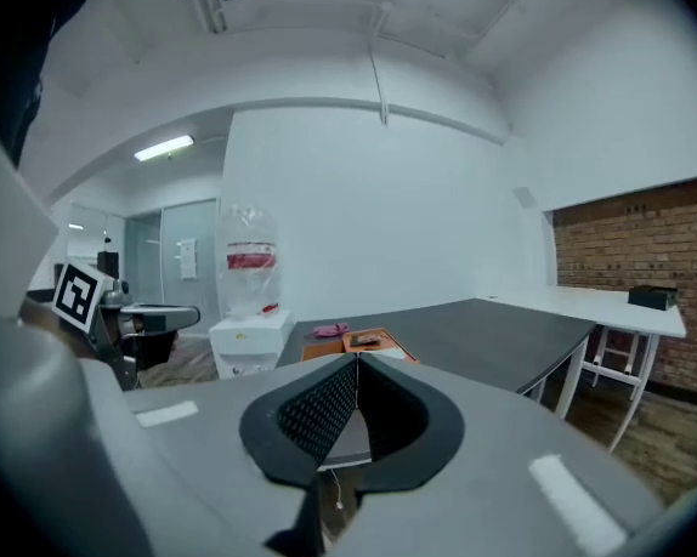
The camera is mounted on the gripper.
I want to know how far point (196, 211) is from the camera. (in cm) Format: JSON
Answer:
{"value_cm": 226.1}
I want to know how far point (232, 164) is from the camera. (in cm) Format: JSON
Answer:
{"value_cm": 85.9}
I want to know how far point (358, 267) is from the camera. (in cm) Format: JSON
Answer:
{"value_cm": 98.4}
I want to know how far point (261, 323) is from the camera. (in cm) Format: JSON
Answer:
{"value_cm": 65.9}
I want to know how far point (404, 250) is from the camera. (in cm) Format: JSON
Answer:
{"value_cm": 100.6}
